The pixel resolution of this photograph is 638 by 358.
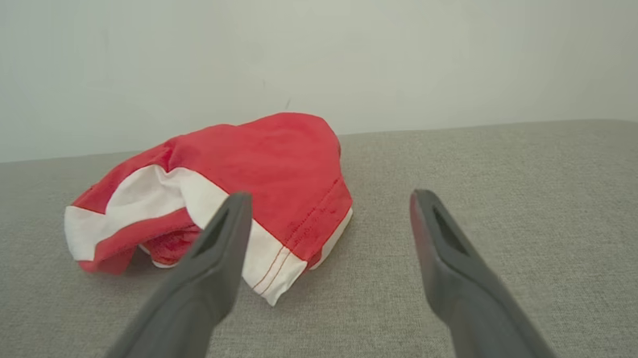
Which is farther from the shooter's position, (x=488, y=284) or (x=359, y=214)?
(x=359, y=214)

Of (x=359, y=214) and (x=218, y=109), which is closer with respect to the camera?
(x=359, y=214)

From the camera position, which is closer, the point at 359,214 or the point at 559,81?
the point at 359,214

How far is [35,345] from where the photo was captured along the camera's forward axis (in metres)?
0.243

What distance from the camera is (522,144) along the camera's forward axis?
404mm

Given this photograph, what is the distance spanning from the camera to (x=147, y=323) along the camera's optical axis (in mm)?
71

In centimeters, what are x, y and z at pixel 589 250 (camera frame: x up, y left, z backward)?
(-4.8, -18.1, -24.7)

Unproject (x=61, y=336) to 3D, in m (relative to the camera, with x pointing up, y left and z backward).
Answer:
(-0.097, 0.157, -0.246)

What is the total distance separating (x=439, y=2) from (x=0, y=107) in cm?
75.0

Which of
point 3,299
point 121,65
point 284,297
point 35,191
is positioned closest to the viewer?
point 284,297

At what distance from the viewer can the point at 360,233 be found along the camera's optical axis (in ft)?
0.952

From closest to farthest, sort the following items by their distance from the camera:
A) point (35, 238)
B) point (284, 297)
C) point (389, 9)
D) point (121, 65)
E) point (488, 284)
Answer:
point (488, 284) < point (284, 297) < point (35, 238) < point (389, 9) < point (121, 65)

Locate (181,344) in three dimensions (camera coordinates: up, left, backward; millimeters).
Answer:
(-29, 24, -70)

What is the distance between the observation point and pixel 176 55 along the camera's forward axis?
0.632 meters

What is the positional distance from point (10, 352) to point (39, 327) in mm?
20

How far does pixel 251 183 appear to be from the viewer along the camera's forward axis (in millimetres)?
249

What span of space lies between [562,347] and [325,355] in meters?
0.126

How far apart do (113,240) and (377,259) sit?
0.166m

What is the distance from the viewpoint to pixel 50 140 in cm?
72.6

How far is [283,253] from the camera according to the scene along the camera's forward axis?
8.93 inches

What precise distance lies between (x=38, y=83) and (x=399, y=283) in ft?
2.337

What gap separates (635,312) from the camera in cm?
20.2

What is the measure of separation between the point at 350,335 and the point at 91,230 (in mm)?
188
